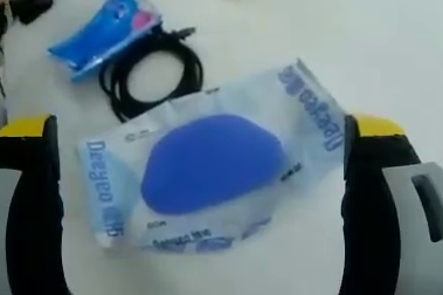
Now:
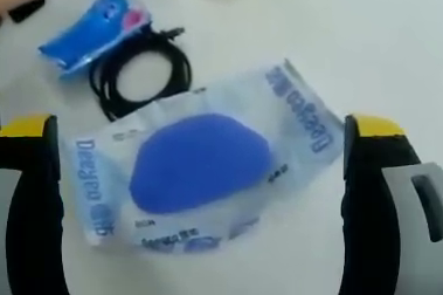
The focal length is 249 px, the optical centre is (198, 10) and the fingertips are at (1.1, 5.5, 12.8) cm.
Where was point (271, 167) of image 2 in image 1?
[284, 167]
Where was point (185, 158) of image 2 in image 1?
[197, 158]
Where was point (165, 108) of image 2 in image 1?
[177, 108]
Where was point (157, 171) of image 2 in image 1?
[169, 172]
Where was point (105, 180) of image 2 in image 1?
[116, 181]
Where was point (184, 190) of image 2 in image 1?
[196, 190]
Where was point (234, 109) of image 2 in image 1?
[247, 109]
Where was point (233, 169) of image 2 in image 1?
[245, 168]
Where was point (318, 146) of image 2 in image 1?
[331, 145]
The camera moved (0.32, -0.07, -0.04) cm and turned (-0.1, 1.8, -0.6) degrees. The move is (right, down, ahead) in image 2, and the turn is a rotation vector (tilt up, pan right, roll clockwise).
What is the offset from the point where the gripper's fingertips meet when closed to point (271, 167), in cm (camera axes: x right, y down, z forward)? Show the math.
Same point in image 1: (284, 167)
Lens distortion: too large to triangulate
Depth ≈ 14.4 cm
Right of the camera ≈ 5.1 cm
Down from the camera ≈ 11.0 cm
Offset = (right, down, depth) − fingertips = (5.1, 11.0, 14.4) − (1.1, 5.5, 12.8) = (4.0, 5.5, 1.6) cm
Would the fingertips close on that exact spot? no
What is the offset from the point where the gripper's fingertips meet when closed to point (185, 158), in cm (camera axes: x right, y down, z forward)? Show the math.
Same point in image 1: (197, 158)
Lens distortion: too large to triangulate
Depth ≈ 16.4 cm
Right of the camera ≈ -1.0 cm
Down from the camera ≈ 11.2 cm
Offset = (right, down, depth) − fingertips = (-1.0, 11.2, 16.4) − (1.1, 5.5, 12.8) = (-2.1, 5.7, 3.6) cm
Would the fingertips close on that exact spot? no
